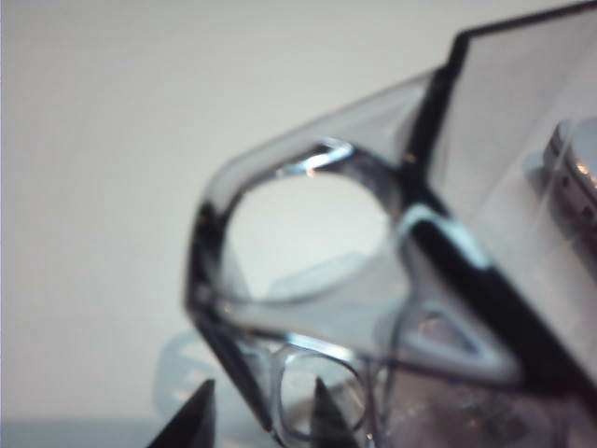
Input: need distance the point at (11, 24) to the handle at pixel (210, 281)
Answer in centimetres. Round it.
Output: roughly 22cm
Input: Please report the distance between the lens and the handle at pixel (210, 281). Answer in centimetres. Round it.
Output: roughly 15cm
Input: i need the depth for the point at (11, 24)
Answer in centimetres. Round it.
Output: roughly 25cm
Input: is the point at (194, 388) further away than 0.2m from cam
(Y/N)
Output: N
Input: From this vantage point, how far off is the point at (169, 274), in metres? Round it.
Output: roughly 0.15m
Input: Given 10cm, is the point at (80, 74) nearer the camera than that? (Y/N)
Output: N
